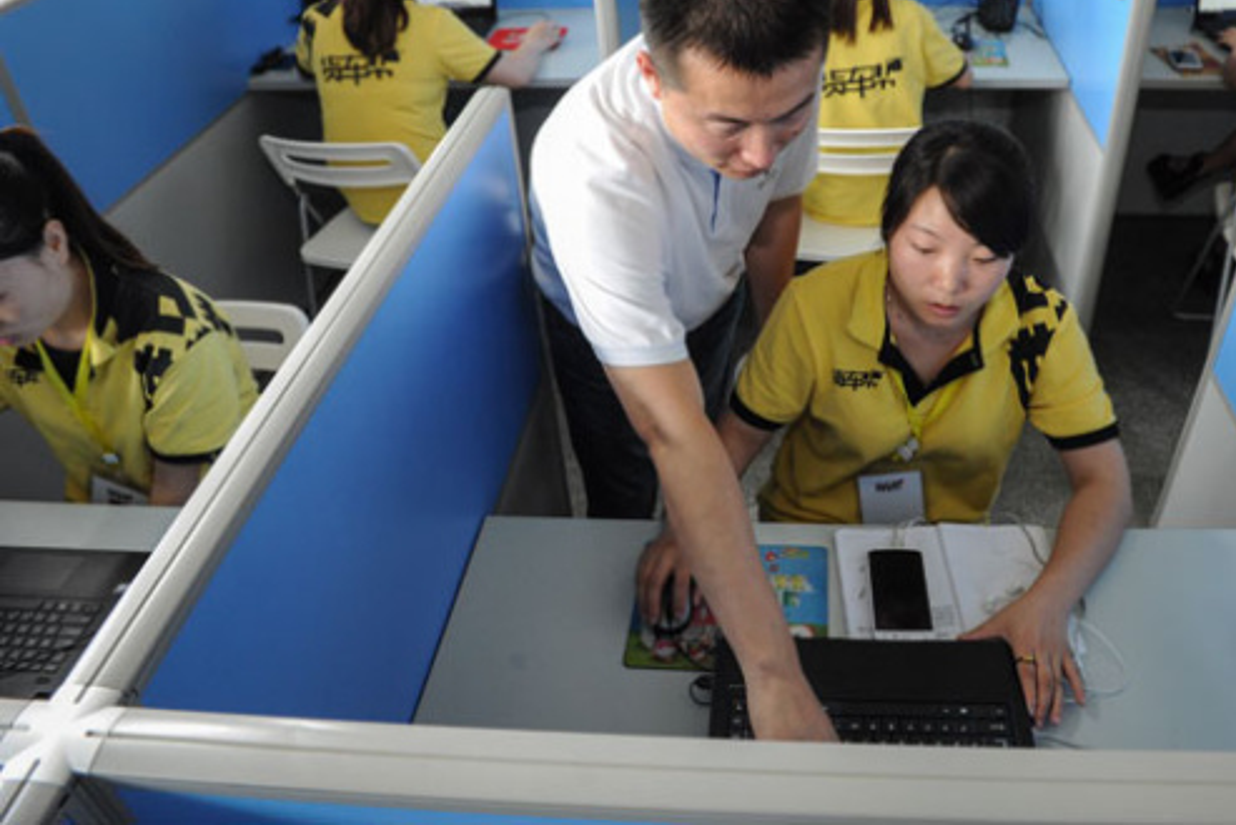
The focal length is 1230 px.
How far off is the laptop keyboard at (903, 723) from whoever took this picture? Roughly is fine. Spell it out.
One hundred thirty-eight centimetres.
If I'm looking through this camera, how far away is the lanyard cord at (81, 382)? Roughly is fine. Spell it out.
One hundred seventy-six centimetres.
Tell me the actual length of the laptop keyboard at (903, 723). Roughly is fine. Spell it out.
Thirty-one centimetres.
